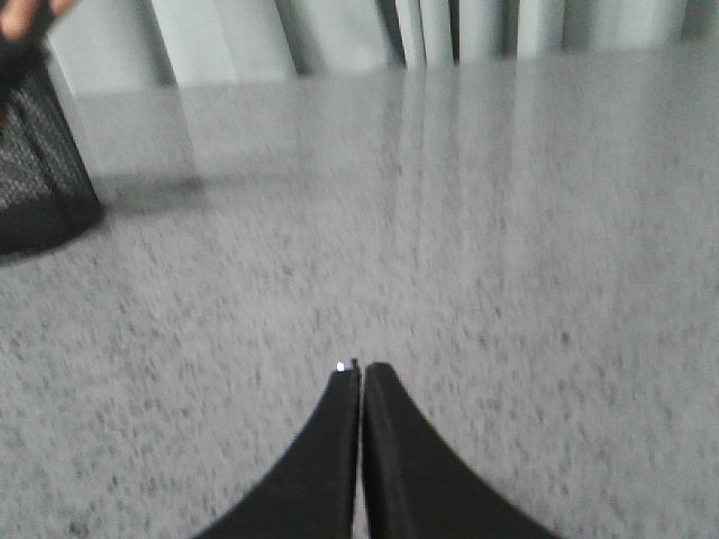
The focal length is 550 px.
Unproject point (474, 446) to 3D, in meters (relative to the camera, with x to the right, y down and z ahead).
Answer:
(0.034, 0.058, 0.171)

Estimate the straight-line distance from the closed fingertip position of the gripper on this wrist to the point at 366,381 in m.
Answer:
0.016

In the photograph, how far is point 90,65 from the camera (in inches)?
22.96

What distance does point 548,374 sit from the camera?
0.632ft

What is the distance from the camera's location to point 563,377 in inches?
7.51

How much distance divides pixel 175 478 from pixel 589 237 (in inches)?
8.02

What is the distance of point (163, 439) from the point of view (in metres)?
0.185

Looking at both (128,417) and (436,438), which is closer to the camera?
(436,438)

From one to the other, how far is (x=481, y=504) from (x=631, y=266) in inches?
7.99

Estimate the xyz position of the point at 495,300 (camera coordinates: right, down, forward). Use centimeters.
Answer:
(5.5, 1.8, 23.0)

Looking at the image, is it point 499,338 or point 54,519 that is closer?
point 54,519

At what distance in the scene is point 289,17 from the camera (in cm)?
57.8

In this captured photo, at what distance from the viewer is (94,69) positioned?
58.5 centimetres

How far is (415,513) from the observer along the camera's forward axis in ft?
0.211

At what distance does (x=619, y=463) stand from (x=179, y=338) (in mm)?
168

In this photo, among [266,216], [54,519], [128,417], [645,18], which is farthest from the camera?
[645,18]

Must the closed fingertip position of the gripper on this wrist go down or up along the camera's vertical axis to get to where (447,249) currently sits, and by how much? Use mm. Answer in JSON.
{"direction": "up", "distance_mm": 36}

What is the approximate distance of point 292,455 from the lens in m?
0.080

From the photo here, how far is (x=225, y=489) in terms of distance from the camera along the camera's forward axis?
0.548 ft

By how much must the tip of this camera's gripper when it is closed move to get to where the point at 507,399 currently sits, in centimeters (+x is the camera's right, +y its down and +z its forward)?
(4.7, 1.6, 6.8)

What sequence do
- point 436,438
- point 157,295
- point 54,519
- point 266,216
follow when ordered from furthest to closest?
point 266,216, point 157,295, point 54,519, point 436,438

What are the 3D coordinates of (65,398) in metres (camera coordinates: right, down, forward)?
(-0.111, 0.052, 0.208)

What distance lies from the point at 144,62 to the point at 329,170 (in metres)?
0.343

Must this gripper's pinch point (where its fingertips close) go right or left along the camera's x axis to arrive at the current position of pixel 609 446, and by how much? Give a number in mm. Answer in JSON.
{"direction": "right", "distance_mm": 73}

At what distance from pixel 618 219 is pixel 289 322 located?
0.169 m

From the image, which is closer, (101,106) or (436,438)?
(436,438)

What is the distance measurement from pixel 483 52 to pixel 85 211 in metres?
0.412
